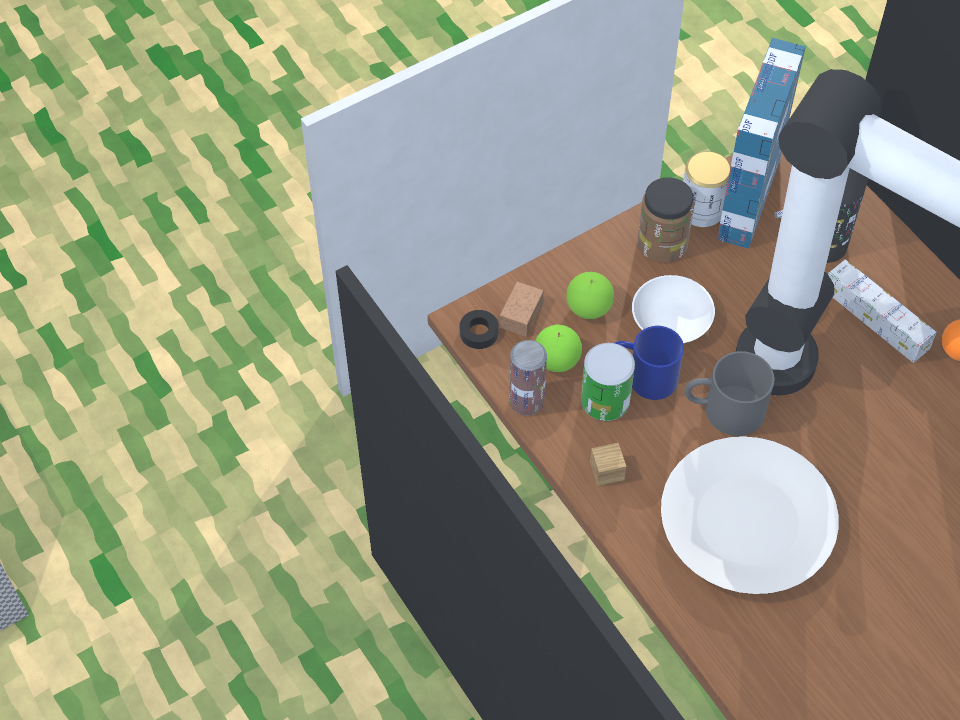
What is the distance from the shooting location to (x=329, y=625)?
3.128m

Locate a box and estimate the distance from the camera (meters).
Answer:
[521,309], 2.608 meters

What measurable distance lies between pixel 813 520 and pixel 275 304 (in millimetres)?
1460

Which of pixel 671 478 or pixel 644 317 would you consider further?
pixel 644 317

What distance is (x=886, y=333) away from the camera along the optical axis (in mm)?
2603

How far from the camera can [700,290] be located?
8.657ft

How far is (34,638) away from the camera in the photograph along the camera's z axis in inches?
122.67

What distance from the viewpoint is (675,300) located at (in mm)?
2654

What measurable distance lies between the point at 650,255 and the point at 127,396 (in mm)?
1239

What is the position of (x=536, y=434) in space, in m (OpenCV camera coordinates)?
(0.085, 0.112, 2.528)

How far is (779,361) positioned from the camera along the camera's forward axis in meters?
2.528

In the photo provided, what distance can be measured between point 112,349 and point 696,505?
148.9 cm

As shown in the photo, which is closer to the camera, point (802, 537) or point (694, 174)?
point (802, 537)

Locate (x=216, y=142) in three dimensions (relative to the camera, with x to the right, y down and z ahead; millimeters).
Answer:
(-589, -486, 3762)

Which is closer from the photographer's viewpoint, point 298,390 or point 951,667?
point 951,667

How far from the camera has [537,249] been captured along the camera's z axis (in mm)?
3402

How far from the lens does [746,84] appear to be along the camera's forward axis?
3.851 m

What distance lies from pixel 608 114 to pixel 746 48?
0.862m
